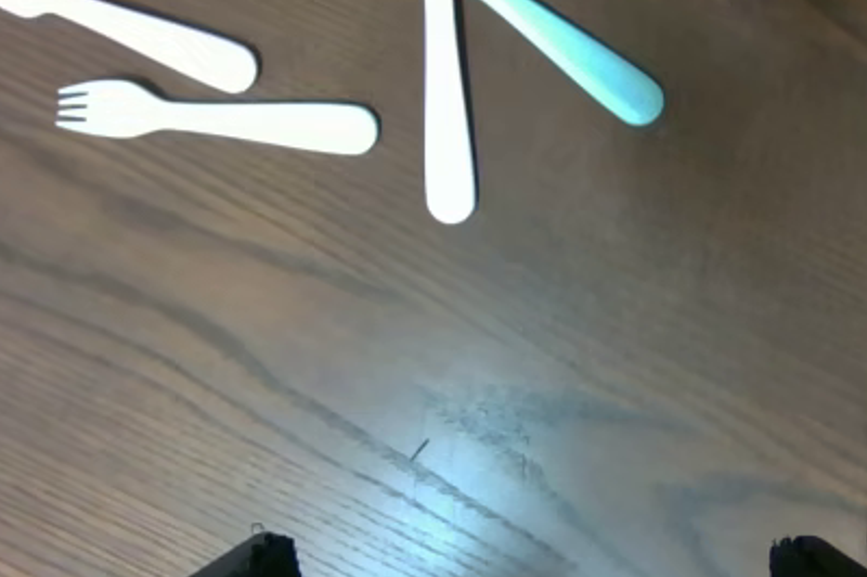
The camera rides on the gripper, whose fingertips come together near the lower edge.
How much approach distance remains between the fingertips and the white utensil at (111, 107) (centimeters)?
27.7 cm.
How far forward must the end effector still travel before its fingertips draw level with the white handle at (211, 59) (centimeters)?
28.1 cm.
Does the white handle at (211, 59) lie on the left-hand or right-hand side of the gripper?
Left.
How far across, left or right, is the white utensil at (111, 107) from the jaws (centimeters)?
Left by 20.0 cm.
